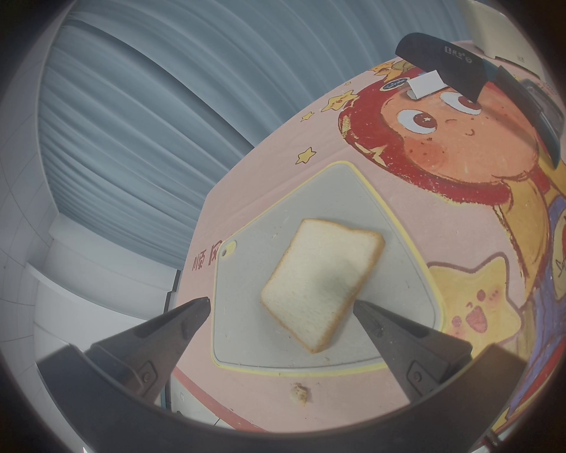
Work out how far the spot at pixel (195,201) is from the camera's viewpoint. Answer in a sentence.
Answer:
That's 129.5 centimeters.
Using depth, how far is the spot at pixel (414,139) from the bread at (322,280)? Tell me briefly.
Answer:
Best guess: 17.0 centimeters.
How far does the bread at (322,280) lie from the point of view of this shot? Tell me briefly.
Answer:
Approximately 11.1 centimeters.
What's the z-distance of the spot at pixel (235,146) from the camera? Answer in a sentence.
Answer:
The depth is 86.0 centimeters.
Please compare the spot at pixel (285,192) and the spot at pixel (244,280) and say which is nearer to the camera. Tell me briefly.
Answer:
The spot at pixel (244,280).
